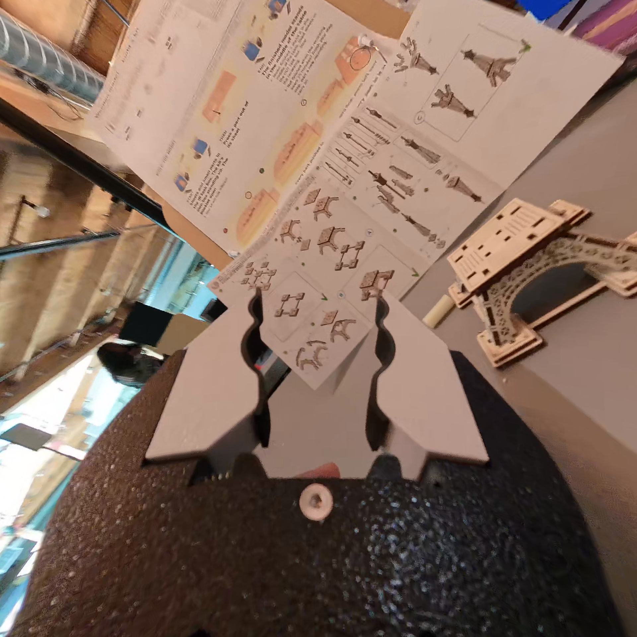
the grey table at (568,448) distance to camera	10.3 cm
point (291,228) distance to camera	29.5 cm
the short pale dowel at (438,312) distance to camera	20.0 cm
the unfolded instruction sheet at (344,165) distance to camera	27.2 cm
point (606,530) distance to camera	8.5 cm
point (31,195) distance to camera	320.3 cm
